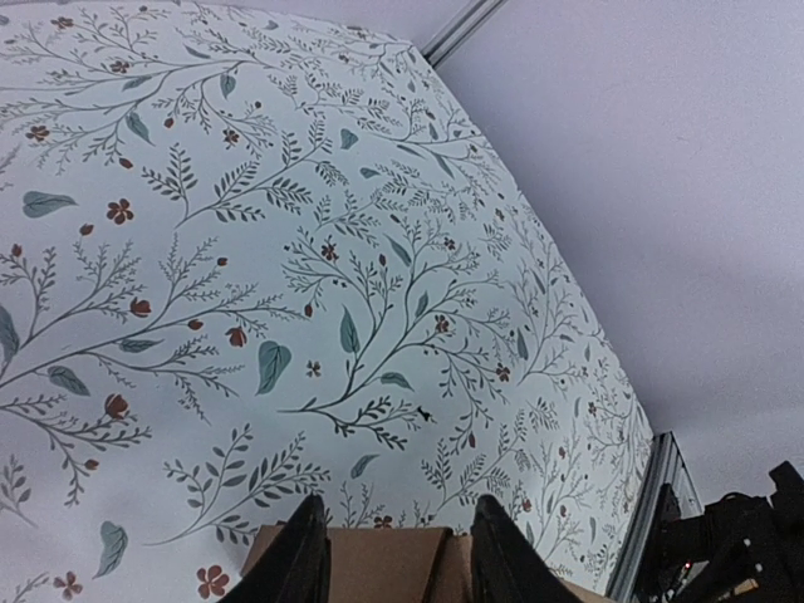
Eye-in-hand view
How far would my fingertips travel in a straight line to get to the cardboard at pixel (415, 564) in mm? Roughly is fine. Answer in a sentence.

The distance separating the cardboard at pixel (415, 564) from the fingertips is 19mm.

